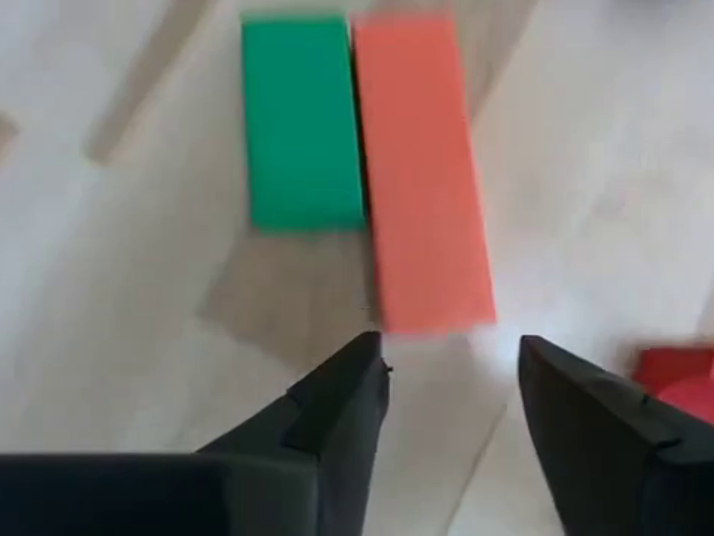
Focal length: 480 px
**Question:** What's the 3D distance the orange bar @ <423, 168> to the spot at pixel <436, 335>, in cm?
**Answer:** The distance is about 4.6 cm.

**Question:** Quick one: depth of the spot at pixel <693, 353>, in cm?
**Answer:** Looks like 11.6 cm.

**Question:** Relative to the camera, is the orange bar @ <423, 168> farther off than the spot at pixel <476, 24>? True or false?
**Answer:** false

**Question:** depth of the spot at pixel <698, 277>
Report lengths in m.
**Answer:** 0.134 m or so.

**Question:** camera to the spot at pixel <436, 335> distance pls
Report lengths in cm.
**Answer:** 13.5 cm or so.

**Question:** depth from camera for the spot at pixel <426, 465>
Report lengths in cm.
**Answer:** Somewhere near 12.9 cm.

